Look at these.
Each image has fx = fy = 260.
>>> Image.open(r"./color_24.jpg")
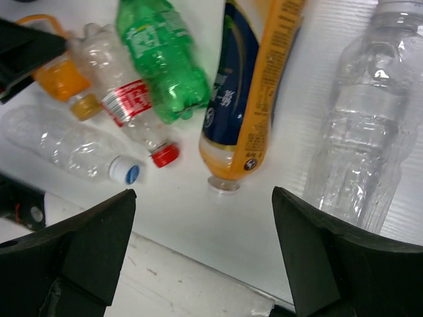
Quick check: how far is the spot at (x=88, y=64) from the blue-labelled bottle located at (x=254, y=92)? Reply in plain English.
I'd say 17.6cm.

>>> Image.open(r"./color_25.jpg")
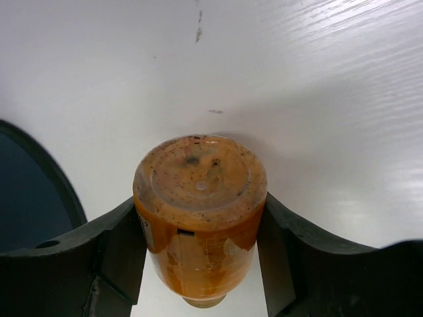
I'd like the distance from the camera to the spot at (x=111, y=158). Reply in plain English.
The spot at (x=111, y=158) sits about 24.1cm away.

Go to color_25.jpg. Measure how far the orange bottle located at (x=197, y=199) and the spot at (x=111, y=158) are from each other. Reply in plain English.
Just about 15.2cm.

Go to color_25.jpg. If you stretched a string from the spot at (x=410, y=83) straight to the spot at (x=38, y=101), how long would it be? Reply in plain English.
About 30.3cm apart.

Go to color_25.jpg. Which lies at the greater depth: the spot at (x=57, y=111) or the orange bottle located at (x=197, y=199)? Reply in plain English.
The spot at (x=57, y=111) is further away.

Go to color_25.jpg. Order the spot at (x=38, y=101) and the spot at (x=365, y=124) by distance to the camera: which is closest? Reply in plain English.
That's the spot at (x=365, y=124).

